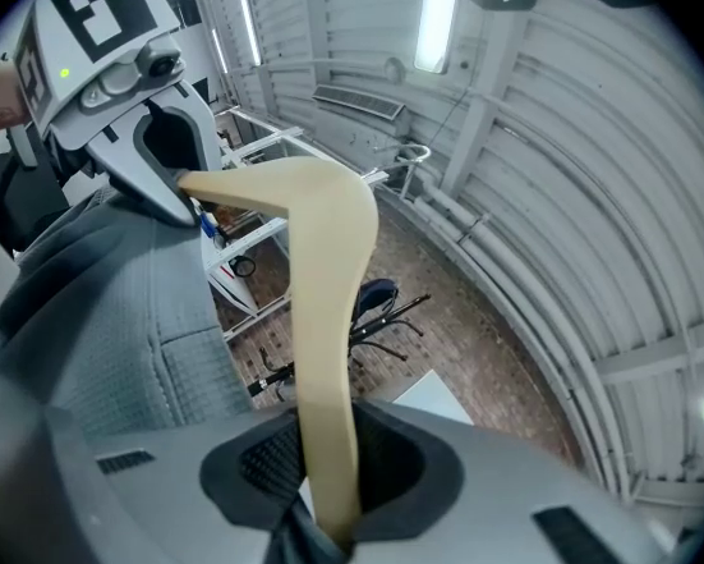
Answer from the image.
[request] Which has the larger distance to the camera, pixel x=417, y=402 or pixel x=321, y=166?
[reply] Measured from the camera, the farther of pixel x=417, y=402 and pixel x=321, y=166 is pixel x=417, y=402.
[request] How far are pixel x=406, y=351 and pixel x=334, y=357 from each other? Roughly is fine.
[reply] Measured in 3D, the distance from pixel x=406, y=351 to pixel x=334, y=357 is 1.25 meters.
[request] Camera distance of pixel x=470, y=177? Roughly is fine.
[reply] The distance between the camera and pixel x=470, y=177 comes out to 1.36 meters.
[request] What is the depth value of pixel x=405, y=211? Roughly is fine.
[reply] Looking through the camera, pixel x=405, y=211 is about 1.78 meters away.
